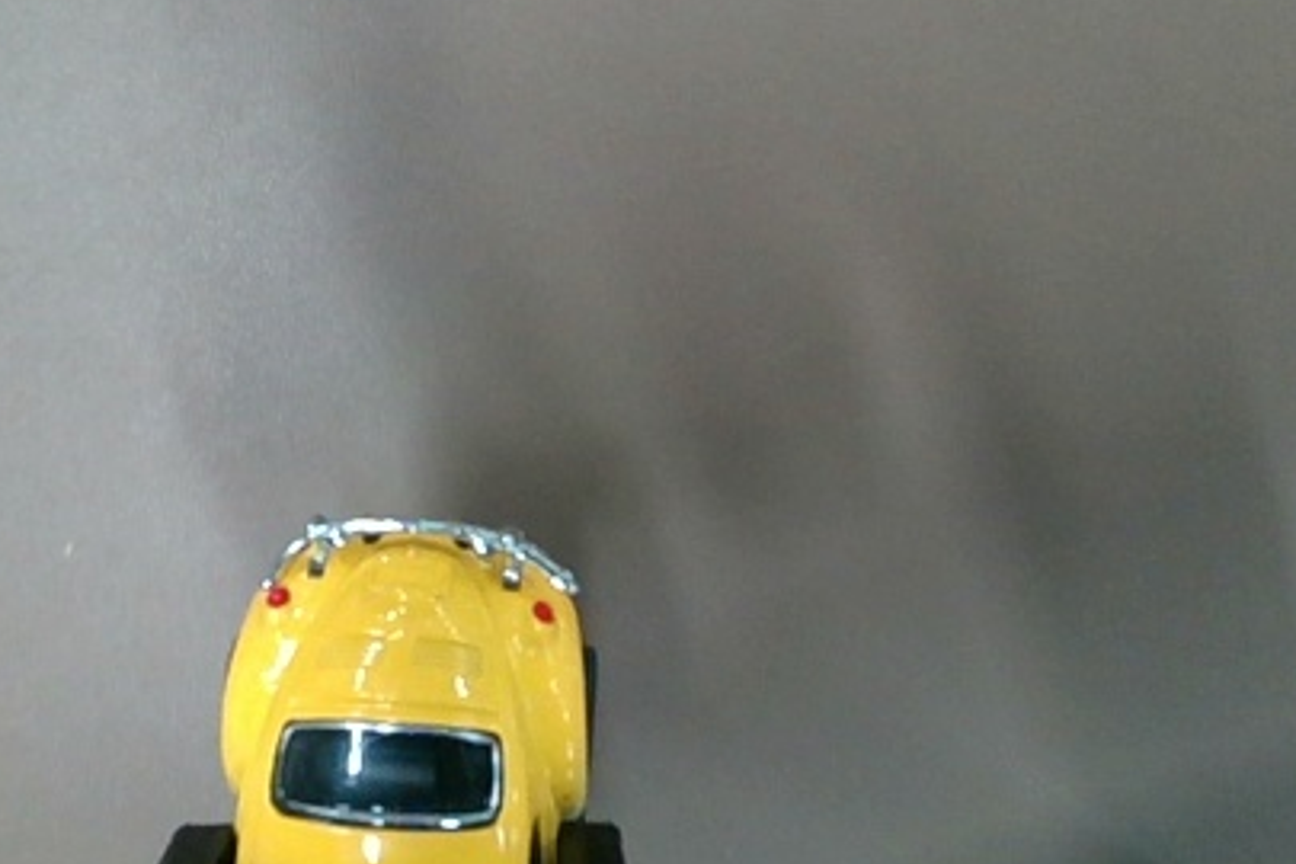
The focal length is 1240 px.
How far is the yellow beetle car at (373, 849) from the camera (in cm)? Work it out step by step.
True size: about 3.8 cm
Edges: (235, 849), (558, 849)
Size in the image = 558 - 235 = 323 px
Depth = focal length * true size / size in the image = 1240 * 3.8 / 323 = 14.6 cm
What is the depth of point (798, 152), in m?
0.264
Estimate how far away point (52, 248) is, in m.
0.260
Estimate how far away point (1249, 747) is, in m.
0.282
